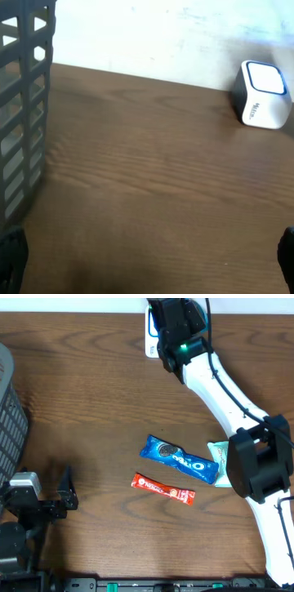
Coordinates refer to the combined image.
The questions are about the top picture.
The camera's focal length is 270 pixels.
From the camera, how far is the white scanner at 263,95 in millimetres? A rough figure will do. Return JSON. -> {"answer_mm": 467}
Determine the physical width of the white scanner at 263,95. (in millimetres) A rough figure will do. Return JSON. -> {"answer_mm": 120}
